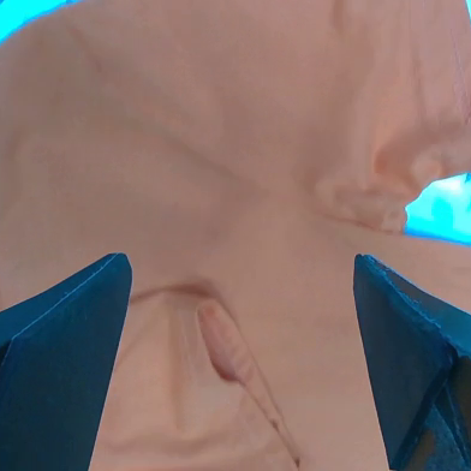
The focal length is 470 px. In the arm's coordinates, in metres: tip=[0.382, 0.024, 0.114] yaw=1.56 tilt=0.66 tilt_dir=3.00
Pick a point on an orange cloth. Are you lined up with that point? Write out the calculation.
Orange cloth: pixel (232, 119)
Going straight down, the gripper lands at: (228, 197)
Offset right in the image ≈ 0.003 m
Offset up in the image ≈ 0.041 m
Image right, in the arm's axes = (cos(yaw), sin(yaw)) = (cos(1.56), sin(1.56)) = (0.011, 1.000)
Image up, in the arm's axes = (-sin(yaw), cos(yaw)) = (-1.000, 0.011)
Move = offset right × image right + offset up × image up = 0.003 × (0.011, 1.000) + 0.041 × (-1.000, 0.011) = (-0.041, 0.003) m
Goal = tip + move = (0.382, 0.024) + (-0.041, 0.003) = (0.341, 0.027) m
Length of the move = √((-0.041)² + 0.003²) = 0.041 m
Lined up (within 0.02 m)? 0.041 ≥ 0.02, so no
